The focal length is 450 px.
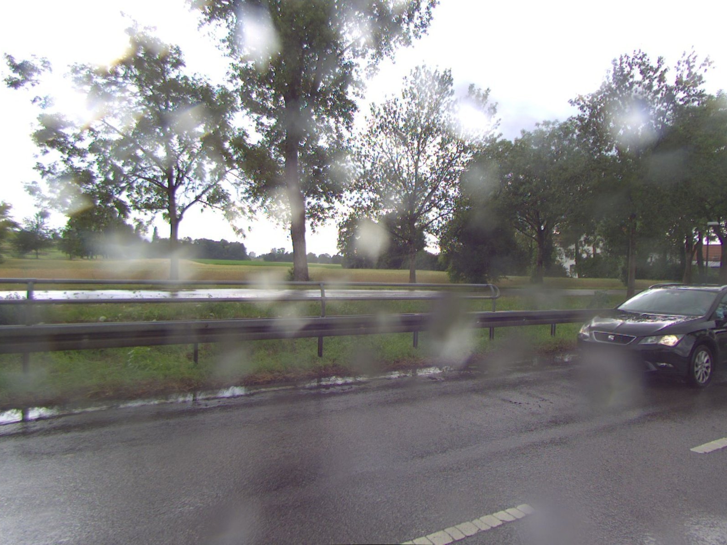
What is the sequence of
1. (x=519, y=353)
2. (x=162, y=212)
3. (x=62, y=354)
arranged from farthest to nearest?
(x=162, y=212), (x=519, y=353), (x=62, y=354)

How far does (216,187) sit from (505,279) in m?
26.6

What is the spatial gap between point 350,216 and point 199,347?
2135 centimetres

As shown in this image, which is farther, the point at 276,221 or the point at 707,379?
the point at 276,221

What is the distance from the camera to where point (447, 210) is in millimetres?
32511

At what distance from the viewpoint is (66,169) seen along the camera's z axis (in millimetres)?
17799

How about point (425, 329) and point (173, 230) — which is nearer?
point (425, 329)

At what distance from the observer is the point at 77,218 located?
63.0ft

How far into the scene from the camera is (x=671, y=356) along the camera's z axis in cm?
666

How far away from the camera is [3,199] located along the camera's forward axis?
51.7 meters

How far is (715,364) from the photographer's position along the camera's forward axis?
6.48 metres

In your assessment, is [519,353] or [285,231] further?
[285,231]

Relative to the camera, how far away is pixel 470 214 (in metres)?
28.4

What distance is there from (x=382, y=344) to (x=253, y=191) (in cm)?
1890

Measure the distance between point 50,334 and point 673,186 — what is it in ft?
94.5

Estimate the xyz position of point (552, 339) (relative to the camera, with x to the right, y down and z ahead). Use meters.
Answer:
(4.16, 1.41, 9.63)

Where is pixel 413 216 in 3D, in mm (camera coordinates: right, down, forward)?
(3371, -3586, 29731)

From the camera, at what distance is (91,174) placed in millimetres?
18339

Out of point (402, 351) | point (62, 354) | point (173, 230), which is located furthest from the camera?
point (173, 230)

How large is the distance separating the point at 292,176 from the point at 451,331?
55.1 feet

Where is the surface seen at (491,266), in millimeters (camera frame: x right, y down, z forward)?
(9838, -434, 33990)

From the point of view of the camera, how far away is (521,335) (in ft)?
32.3

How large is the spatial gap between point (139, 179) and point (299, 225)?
8.16m
